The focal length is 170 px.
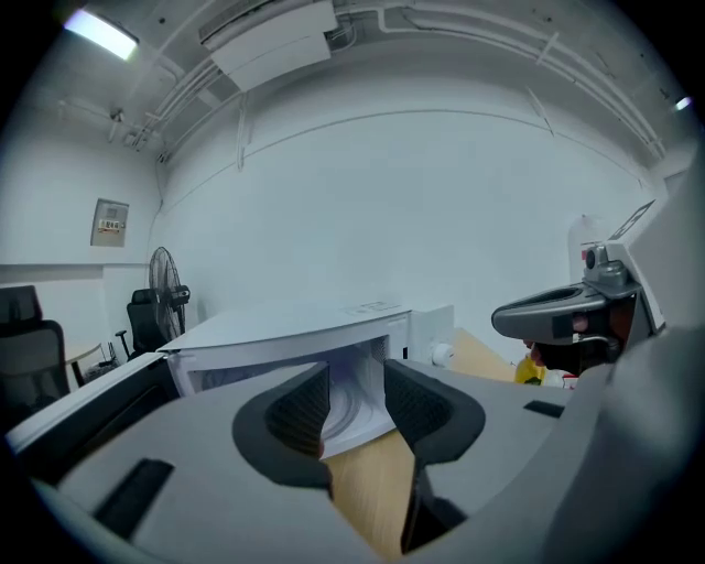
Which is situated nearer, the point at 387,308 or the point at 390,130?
the point at 387,308

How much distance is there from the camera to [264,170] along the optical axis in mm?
1024

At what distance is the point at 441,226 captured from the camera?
81.3cm

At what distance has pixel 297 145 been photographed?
969 mm

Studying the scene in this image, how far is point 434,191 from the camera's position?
31.99 inches

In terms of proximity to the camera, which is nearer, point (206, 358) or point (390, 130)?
point (206, 358)

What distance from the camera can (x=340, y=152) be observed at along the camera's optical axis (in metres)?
0.911

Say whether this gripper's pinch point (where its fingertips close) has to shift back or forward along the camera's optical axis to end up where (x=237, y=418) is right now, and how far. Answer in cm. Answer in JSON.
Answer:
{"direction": "back", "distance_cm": 7.1}

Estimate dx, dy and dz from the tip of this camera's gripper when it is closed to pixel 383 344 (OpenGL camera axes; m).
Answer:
(0.041, -0.048, -0.145)

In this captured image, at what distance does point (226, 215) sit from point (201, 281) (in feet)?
2.110

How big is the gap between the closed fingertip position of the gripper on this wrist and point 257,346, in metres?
0.132

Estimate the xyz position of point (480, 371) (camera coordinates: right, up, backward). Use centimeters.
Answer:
(37.8, -27.0, -38.6)

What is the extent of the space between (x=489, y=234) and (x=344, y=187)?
880 millimetres

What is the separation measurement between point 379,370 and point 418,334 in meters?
0.099

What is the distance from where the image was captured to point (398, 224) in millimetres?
860

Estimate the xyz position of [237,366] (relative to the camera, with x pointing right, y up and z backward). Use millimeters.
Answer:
(-135, -99, -158)

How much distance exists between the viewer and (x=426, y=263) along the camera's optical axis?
32.89 inches

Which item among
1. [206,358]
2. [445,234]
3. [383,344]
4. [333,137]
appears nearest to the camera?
[206,358]

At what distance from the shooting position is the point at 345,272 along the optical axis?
3.046ft

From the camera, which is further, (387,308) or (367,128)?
(367,128)

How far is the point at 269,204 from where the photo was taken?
1.017m

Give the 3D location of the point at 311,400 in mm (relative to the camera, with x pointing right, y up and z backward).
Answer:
(-21, -60, -72)

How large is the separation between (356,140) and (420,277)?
95.6 centimetres

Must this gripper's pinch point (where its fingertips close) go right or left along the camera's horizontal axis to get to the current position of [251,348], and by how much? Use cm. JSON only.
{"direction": "left", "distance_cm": 12.3}

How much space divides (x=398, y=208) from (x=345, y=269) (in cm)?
44.9

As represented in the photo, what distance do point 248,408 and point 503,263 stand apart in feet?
3.706

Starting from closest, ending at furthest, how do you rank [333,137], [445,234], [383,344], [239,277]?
[383,344] → [445,234] → [333,137] → [239,277]
